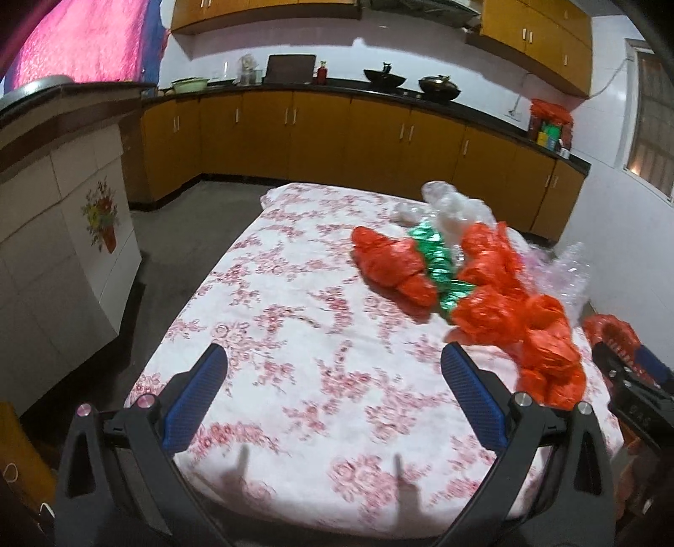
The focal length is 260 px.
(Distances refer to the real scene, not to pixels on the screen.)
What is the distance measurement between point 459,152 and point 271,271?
165.3 cm

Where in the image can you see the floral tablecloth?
[303,320]

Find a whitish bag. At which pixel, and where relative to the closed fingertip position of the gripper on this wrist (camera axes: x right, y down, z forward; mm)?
[455,211], offset (155, -118, 173)

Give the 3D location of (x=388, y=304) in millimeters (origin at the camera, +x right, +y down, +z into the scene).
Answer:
(58, 32, 284)

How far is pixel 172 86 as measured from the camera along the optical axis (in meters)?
1.51

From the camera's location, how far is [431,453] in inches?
6.13

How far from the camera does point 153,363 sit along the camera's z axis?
0.18 m

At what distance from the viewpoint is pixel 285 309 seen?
10.35 inches

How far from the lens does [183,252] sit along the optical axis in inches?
44.48

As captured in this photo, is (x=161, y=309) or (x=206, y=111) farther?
(x=206, y=111)

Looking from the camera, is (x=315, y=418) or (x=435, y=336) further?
(x=435, y=336)

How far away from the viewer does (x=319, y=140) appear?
1554 millimetres

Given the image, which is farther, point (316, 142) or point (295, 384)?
point (316, 142)

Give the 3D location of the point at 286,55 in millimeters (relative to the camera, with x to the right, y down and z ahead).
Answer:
(-413, -1837, 1546)

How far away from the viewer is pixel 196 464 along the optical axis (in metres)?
0.13

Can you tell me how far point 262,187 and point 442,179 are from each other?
4.263ft

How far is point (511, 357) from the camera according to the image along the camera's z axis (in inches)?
9.07

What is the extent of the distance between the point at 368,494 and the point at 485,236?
29.8 centimetres

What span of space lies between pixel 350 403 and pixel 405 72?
2.28 metres

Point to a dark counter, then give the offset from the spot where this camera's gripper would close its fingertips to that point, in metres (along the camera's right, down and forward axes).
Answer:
[344, 88], offset (0.051, -1.215, 1.191)
